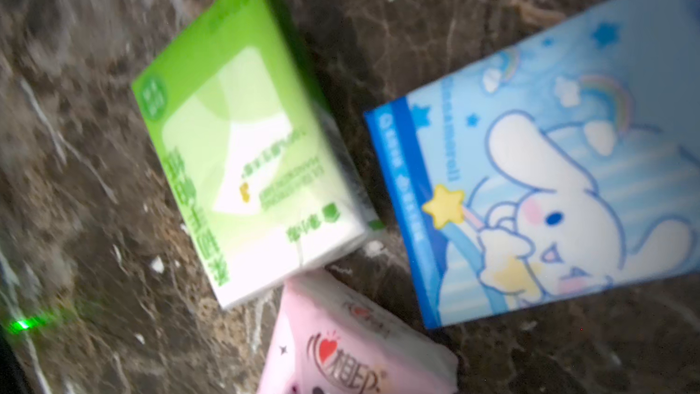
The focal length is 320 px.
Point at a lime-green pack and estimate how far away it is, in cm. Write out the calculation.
Pixel: (257, 165)
Opposite edges: (194, 21), (302, 268)
Size in pixels = sqrt((302 - 194)^2 + (268 - 21)^2) = 270 px
Actual size ≈ 7.0 cm
Depth = focal length * actual size / size in pixels = 320 * 7.0 / 270 = 8.3 cm
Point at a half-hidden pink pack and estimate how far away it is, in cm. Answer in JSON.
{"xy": [366, 375], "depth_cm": 8.1}
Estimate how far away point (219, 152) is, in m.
0.087
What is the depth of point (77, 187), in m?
0.151
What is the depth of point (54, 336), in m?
0.170
